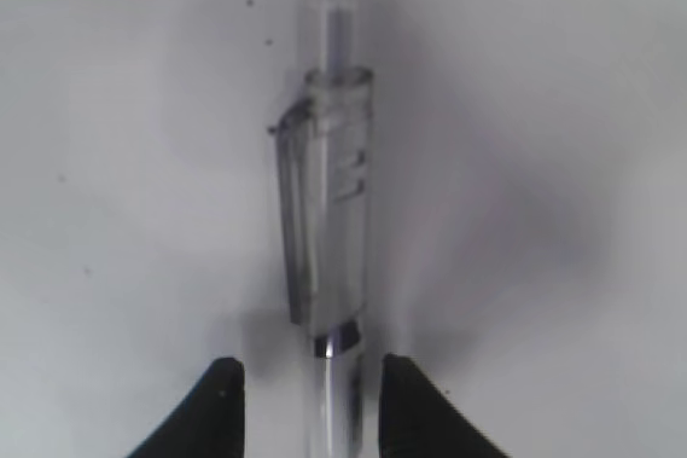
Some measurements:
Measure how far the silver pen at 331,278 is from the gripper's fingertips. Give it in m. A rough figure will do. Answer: The gap is 0.03 m.
